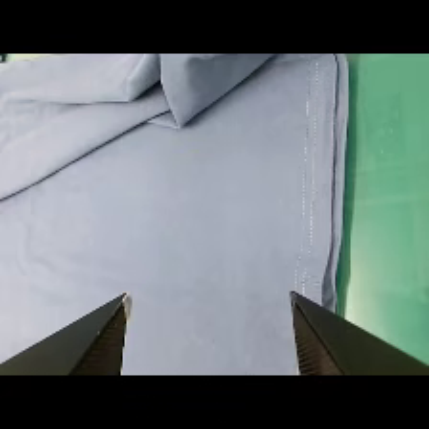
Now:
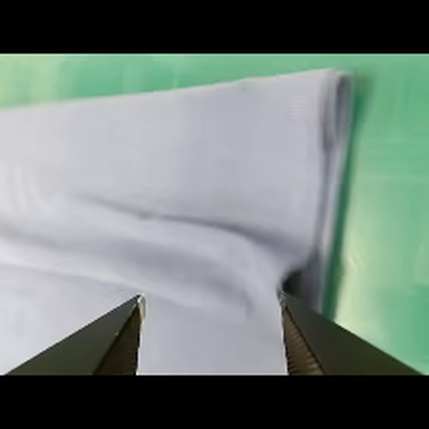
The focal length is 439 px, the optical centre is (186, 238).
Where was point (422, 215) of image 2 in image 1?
out of view
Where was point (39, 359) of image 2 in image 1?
on the gripper
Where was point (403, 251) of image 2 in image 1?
out of view
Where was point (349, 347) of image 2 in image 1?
on the gripper
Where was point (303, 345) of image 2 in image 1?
on the gripper
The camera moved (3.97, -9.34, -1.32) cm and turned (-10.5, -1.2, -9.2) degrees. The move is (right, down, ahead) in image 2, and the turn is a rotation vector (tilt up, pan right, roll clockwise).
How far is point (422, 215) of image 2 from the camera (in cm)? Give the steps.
In image 1: out of view, so can't triangulate
Estimated depth ≈ 25.2 cm
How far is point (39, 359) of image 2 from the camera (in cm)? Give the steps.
In image 1: it moves with the camera, so can't triangulate
Estimated depth ≈ 10.9 cm
